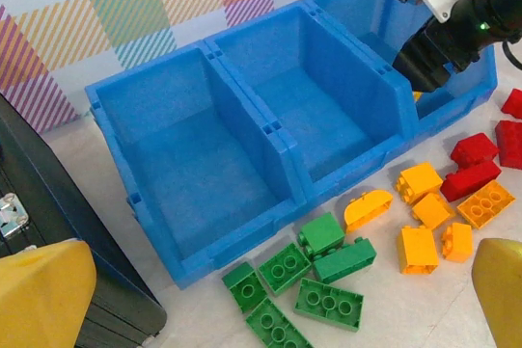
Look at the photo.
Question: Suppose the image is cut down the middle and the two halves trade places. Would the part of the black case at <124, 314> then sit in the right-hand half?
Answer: yes

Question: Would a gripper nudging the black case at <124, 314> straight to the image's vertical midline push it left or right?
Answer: right

